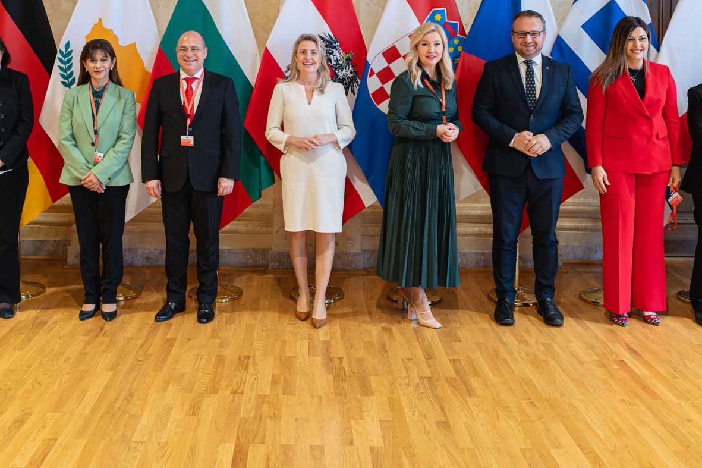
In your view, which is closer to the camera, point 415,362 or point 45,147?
point 415,362

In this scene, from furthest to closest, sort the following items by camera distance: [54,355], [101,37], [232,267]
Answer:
[232,267]
[101,37]
[54,355]

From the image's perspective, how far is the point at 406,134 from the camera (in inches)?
190

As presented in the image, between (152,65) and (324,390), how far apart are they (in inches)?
98.3

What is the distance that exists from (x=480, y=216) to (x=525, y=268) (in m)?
0.47

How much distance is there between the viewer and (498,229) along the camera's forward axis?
5103 millimetres

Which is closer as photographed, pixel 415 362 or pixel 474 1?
pixel 415 362

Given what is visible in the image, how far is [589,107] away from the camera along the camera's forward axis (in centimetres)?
505

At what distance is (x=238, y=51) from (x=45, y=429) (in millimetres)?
2703

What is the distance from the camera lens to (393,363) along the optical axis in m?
4.38

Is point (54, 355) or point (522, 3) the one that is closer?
point (54, 355)

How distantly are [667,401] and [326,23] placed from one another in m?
2.88

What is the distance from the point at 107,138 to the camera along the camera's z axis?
15.9ft

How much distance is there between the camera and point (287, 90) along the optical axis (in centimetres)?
494

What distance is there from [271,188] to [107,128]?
163cm

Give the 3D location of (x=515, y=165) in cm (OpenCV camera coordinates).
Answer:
(92, -39, 494)

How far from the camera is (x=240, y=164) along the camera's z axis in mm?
5130

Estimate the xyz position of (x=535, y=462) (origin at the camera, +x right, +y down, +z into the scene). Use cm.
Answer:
(66, 81, 333)

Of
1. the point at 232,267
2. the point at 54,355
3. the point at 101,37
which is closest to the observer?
the point at 54,355

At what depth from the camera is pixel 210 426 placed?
3578 millimetres

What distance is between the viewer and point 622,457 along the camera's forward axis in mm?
3388

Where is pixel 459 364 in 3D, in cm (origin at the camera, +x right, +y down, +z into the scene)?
(52, 62, 437)

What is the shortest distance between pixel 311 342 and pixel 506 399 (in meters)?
1.15
